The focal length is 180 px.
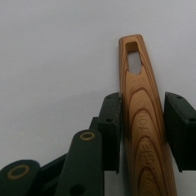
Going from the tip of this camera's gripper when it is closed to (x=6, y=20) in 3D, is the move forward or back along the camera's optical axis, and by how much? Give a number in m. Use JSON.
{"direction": "forward", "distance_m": 0.020}

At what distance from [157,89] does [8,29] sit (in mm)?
107

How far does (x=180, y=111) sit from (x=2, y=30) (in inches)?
4.91

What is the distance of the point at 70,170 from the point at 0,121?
3.03 inches

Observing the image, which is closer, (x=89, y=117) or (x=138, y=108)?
(x=138, y=108)

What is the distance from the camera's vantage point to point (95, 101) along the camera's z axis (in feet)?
0.358

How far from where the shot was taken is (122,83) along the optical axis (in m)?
0.092

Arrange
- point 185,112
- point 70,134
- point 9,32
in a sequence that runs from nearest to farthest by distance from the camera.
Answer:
point 185,112
point 70,134
point 9,32

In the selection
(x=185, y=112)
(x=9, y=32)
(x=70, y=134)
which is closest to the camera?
(x=185, y=112)

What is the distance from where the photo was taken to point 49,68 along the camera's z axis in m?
0.118

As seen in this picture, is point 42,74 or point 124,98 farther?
point 42,74

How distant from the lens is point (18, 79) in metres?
0.118

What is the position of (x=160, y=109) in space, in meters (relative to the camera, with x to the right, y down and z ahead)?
(0.032, 0.006, 0.086)

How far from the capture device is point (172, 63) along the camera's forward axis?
109mm

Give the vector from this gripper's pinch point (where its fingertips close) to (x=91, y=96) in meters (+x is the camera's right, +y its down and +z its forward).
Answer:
(-0.030, -0.007, 0.000)

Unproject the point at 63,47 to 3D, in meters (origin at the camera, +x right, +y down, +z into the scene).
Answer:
(-0.022, -0.034, 0.120)

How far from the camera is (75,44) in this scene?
0.120 meters

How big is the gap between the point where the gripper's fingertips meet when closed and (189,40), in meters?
0.057

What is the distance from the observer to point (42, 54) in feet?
0.395

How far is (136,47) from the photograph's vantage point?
0.099 m

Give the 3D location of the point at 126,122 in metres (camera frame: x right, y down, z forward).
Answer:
(0.014, 0.012, 0.087)

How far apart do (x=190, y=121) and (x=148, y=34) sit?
0.243 feet

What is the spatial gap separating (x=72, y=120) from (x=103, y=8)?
0.262ft

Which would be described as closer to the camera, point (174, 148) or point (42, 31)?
point (174, 148)

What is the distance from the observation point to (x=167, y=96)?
8.3cm

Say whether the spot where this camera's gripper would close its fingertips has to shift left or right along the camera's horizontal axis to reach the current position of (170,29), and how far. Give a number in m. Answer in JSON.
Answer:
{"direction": "right", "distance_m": 0.022}

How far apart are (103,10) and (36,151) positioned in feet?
0.331
